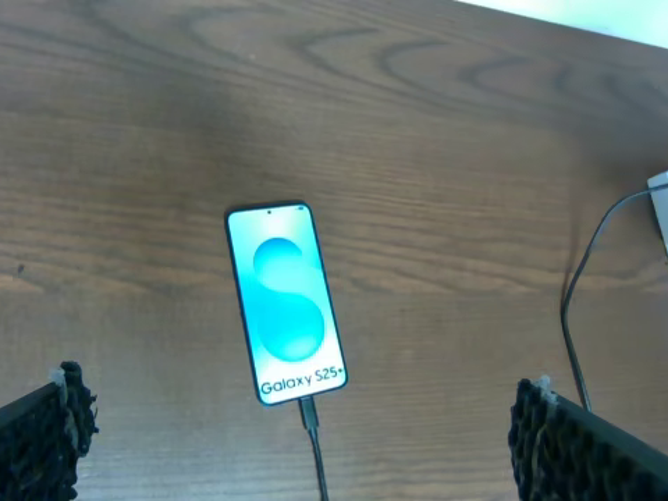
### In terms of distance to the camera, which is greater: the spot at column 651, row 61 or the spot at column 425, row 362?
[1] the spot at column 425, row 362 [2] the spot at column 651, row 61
2

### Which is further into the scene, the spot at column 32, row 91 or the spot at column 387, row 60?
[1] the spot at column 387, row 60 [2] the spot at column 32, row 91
1

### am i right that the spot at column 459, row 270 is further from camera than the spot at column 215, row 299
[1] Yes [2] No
1

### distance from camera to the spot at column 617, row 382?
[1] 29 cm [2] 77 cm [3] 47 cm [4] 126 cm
3

